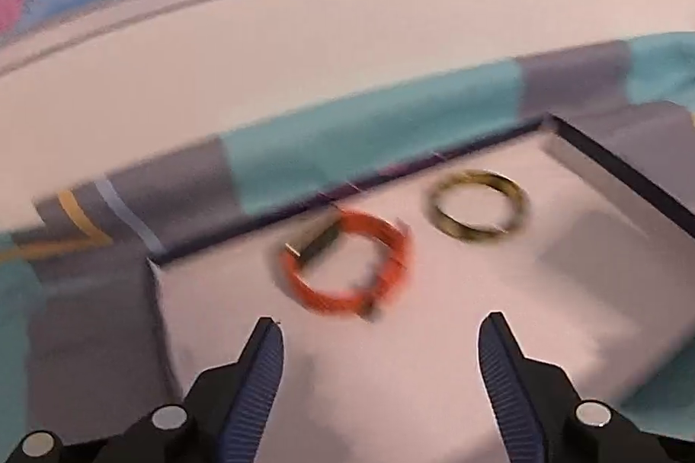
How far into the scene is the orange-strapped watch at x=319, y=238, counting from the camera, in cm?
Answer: around 26.2 centimetres
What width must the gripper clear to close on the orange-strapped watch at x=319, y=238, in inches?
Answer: around 2.6 inches
